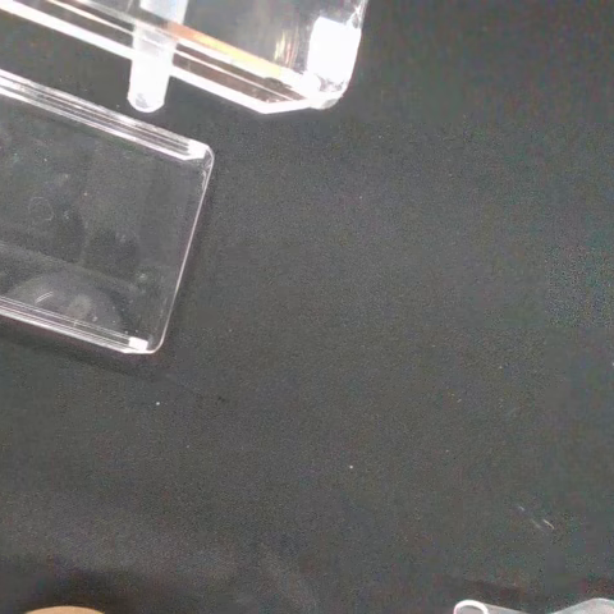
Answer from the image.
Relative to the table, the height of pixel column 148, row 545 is 0.0 inches.
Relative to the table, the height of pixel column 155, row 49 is 6.8 inches.
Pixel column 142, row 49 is 6.8 inches above the table.
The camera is 11.9 inches above the table.
